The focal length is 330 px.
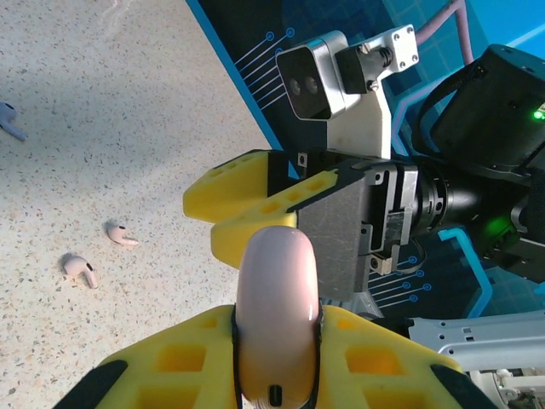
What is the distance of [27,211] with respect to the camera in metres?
0.264

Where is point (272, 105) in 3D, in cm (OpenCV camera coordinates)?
(-0.1, -21.2, 71.2)

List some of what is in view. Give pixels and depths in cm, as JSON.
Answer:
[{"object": "case", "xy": [276, 281], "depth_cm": 7.6}]

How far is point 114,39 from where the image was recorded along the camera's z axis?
42.5cm

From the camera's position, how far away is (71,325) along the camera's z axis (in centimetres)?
25.7

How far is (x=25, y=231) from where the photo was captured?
0.257m

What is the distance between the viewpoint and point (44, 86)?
12.58 inches

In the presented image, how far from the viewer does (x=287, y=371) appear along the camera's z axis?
2.86 inches

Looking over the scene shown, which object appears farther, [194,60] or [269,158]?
[194,60]

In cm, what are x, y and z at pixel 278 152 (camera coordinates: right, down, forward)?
(0.4, -3.4, 22.0)

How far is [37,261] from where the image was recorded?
255mm

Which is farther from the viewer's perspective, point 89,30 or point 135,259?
point 89,30

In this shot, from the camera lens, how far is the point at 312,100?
0.181 meters

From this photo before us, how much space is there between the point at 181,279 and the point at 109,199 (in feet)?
0.366

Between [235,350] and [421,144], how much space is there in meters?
0.194

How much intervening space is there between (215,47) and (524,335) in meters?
0.676

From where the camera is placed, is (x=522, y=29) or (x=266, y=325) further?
(x=522, y=29)

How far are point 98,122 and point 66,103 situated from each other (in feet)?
0.109
